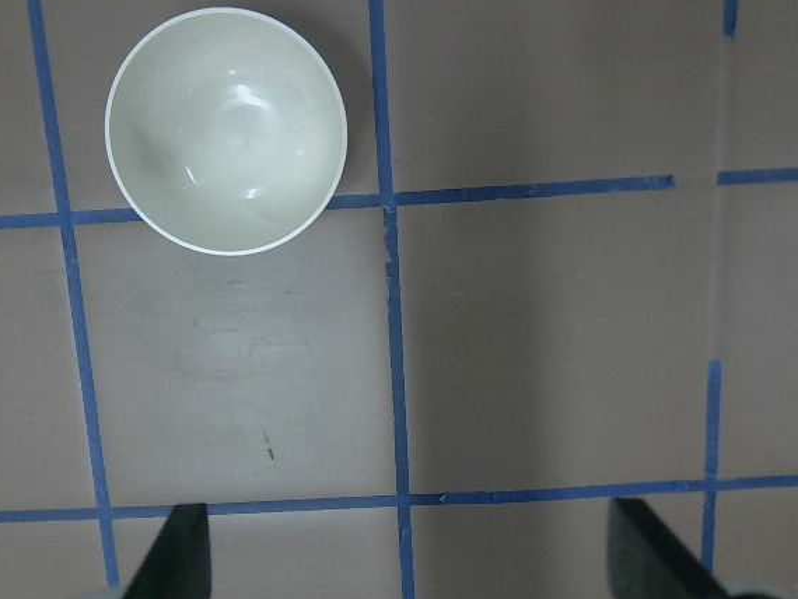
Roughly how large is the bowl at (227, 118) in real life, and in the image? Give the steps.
Real span ≈ 15.1 cm
Opposite edges: (226, 7), (226, 255)
Apparent span = 255 − 7 = 248 px
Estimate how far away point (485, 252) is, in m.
0.481
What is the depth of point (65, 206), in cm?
48.3
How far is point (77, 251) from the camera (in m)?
0.489
